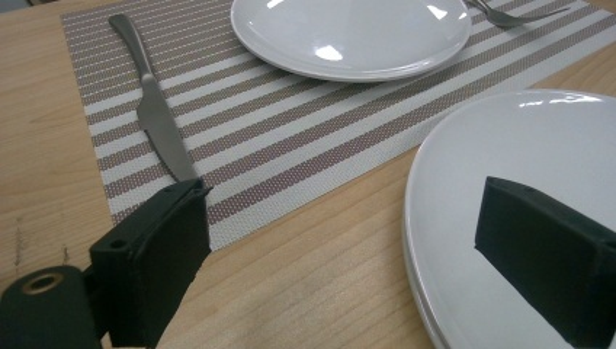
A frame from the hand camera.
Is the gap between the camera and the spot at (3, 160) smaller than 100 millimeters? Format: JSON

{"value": false}

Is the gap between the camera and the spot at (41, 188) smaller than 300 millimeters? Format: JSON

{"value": true}

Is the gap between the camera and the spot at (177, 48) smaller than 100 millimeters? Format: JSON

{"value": false}

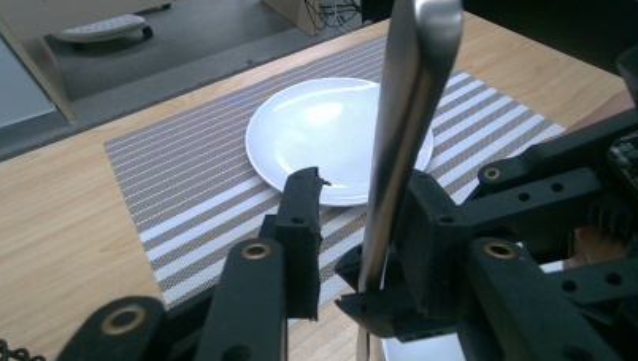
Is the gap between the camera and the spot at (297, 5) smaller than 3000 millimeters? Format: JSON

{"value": true}

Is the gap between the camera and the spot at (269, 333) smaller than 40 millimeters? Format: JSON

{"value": false}

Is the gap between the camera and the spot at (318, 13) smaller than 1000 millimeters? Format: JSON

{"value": false}

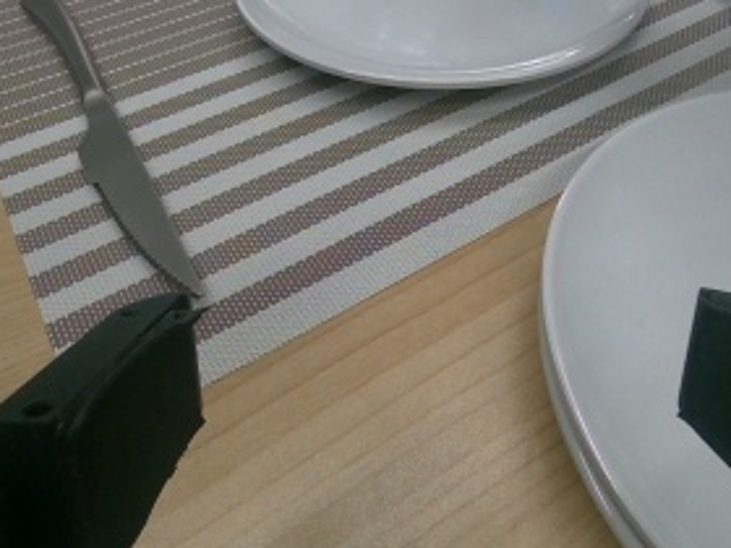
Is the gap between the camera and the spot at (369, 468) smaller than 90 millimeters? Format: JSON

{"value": false}

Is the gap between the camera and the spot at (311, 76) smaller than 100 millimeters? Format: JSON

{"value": false}

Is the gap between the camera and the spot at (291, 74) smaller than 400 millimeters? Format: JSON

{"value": true}

